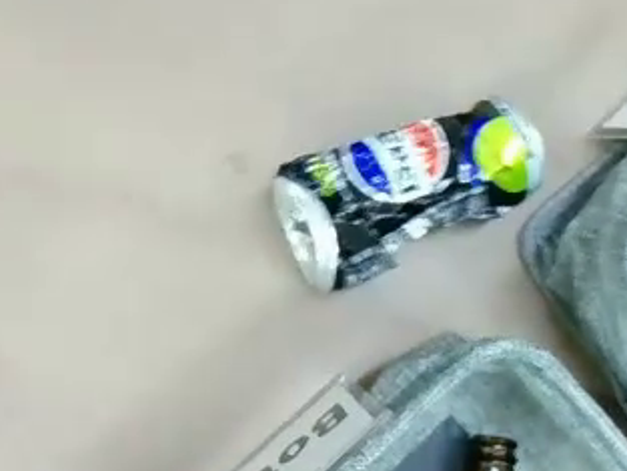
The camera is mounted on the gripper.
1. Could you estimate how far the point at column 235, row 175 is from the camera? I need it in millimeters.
Roughly 375 mm
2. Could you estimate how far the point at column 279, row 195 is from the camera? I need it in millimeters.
Roughly 343 mm
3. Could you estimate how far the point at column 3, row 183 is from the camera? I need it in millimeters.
Roughly 365 mm
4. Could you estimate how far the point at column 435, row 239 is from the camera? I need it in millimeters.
Roughly 378 mm
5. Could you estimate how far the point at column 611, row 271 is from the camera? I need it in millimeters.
Roughly 294 mm
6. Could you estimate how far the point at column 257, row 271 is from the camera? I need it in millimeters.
Roughly 368 mm
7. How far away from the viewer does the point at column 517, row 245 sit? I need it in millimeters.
Roughly 380 mm
